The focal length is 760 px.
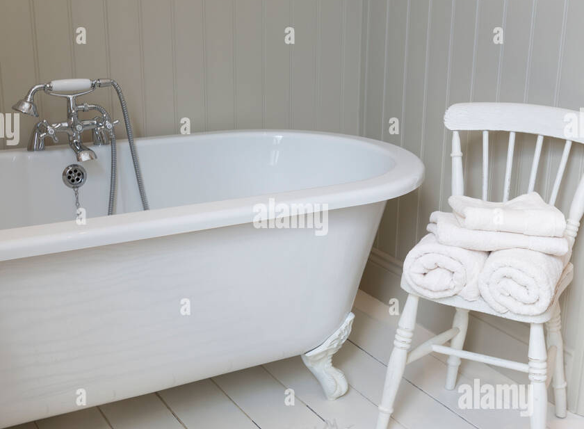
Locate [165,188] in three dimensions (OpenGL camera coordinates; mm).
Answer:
(-407, 82, -2474)

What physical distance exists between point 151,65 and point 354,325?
1.12 metres

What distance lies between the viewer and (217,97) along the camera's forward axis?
106 inches

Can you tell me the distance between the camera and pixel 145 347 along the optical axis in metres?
1.80

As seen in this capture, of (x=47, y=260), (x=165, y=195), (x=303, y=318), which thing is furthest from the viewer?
(x=165, y=195)

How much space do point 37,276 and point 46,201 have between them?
74 cm

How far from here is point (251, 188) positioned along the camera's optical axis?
258cm

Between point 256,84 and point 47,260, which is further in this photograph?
point 256,84

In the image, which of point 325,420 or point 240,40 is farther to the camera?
point 240,40

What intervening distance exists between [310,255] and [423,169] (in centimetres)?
39

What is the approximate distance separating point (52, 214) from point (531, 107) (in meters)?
1.41

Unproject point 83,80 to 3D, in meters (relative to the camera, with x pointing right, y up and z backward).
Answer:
(-0.59, 0.38, -2.20)

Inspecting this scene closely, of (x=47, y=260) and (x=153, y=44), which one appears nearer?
(x=47, y=260)

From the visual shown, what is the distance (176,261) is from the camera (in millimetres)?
1736

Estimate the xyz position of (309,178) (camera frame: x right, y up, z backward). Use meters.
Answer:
(0.06, 0.12, -2.52)

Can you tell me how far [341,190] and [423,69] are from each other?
92 cm

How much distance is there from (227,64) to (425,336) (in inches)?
45.4

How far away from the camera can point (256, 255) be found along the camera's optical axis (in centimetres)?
184

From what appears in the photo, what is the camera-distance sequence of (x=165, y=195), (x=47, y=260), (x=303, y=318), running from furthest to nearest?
(x=165, y=195) → (x=303, y=318) → (x=47, y=260)

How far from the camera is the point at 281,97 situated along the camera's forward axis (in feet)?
9.21

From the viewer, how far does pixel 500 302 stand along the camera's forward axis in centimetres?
173

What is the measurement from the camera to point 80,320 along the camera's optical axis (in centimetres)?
168

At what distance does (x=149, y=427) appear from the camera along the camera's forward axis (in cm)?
205
